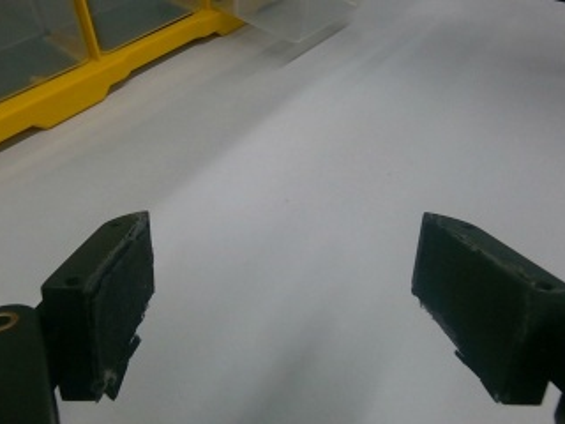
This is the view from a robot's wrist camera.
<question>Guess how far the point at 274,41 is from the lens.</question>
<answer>36.8 centimetres</answer>
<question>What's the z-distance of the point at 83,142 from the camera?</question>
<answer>25.6 centimetres</answer>
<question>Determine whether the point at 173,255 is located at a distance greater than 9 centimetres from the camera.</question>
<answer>yes</answer>
